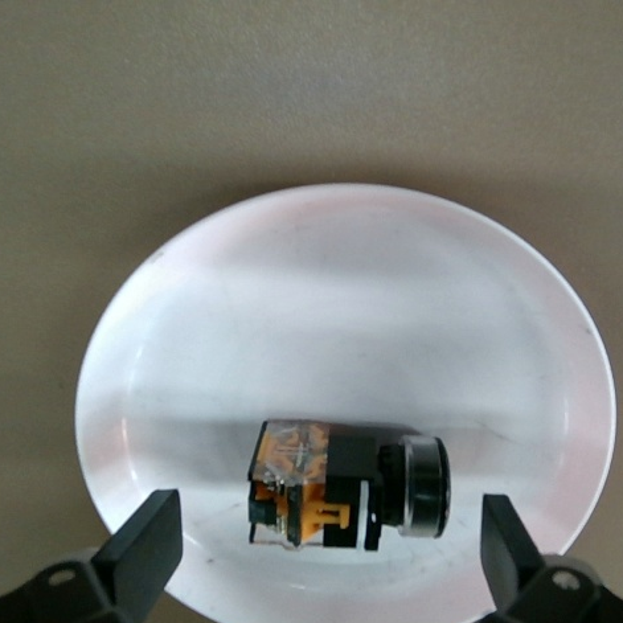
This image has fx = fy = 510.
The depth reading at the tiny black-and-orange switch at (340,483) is 16.4 centimetres.
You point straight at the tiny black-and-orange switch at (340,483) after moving 0.1 centimetres right and 0.7 centimetres up.
